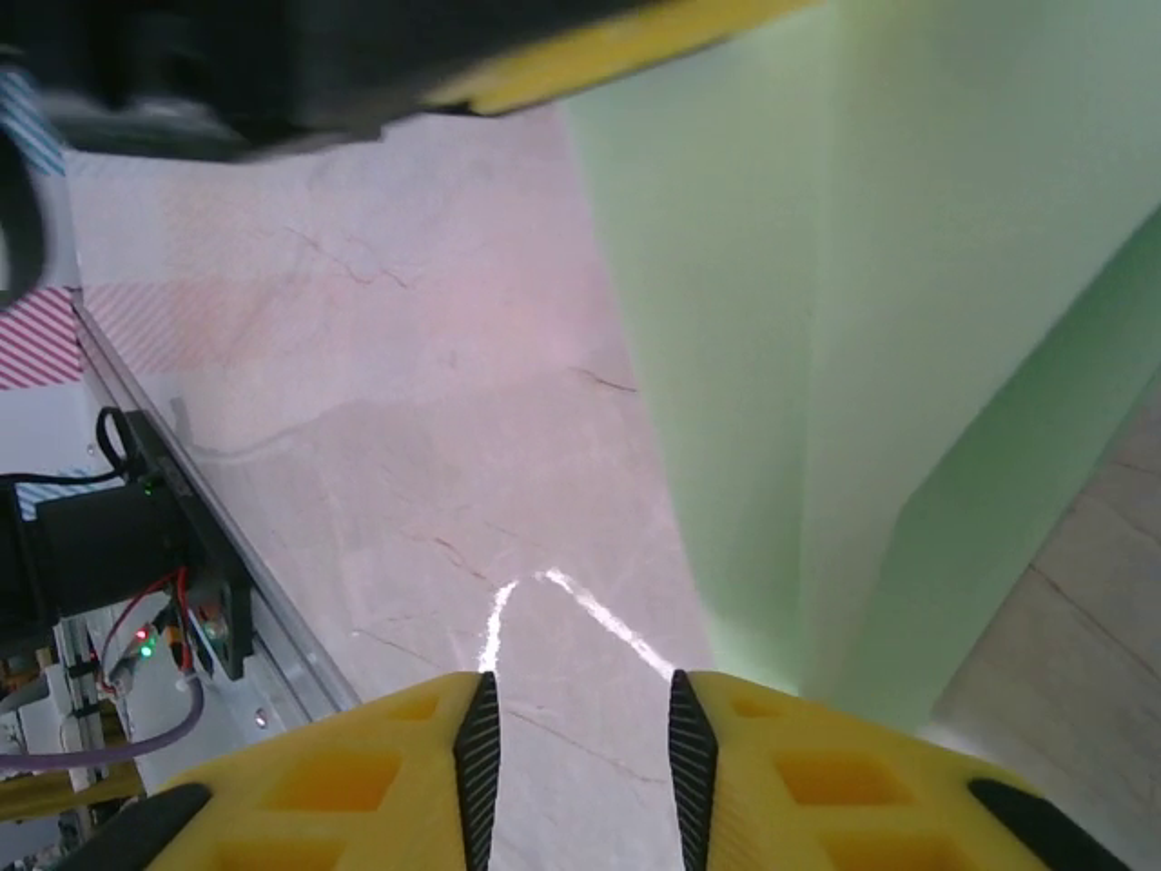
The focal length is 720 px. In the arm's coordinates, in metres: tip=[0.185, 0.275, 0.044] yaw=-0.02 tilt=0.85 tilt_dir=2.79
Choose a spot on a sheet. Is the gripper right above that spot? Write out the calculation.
Sheet: at (871, 274)
Where the gripper would land: (742, 619)
Gap right in the image ≈ 0.019 m
Gap up in the image ≈ 0.054 m
Image right, in the arm's axes = (cos(yaw), sin(yaw)) = (cos(-0.02), sin(-0.02)) = (1.000, -0.020)
Image up, in the arm's axes = (-sin(yaw), cos(yaw)) = (0.020, 1.000)
Move = gap right * image right + gap up * image up = 0.019 * (1.000, -0.020) + 0.054 * (0.020, 1.000) = (0.020, 0.054) m
Goal = tip + move = (0.185, 0.275) + (0.020, 0.054) = (0.205, 0.329) m
Distance to move = sqrt(0.020^2 + 0.054^2) = 0.058 m
Lined up (within 0.02 m)? 0.058 >= 0.02, so no
